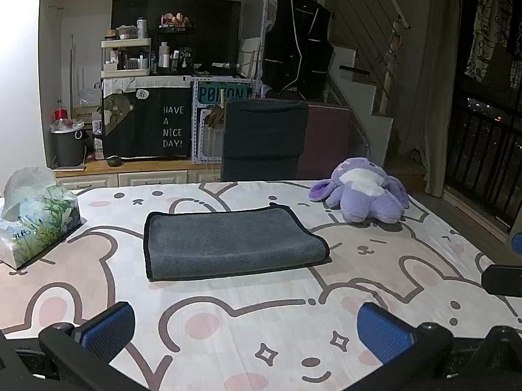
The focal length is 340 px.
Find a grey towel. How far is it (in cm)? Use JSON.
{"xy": [231, 243], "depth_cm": 59.2}
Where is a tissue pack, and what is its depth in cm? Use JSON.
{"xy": [32, 216], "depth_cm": 49.4}
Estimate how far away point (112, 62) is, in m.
1.94
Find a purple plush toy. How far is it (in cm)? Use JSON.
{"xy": [364, 191], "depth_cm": 71.2}
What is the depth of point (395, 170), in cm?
285.9
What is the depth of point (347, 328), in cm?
44.9
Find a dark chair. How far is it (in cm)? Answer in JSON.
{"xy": [263, 139], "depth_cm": 145.3}
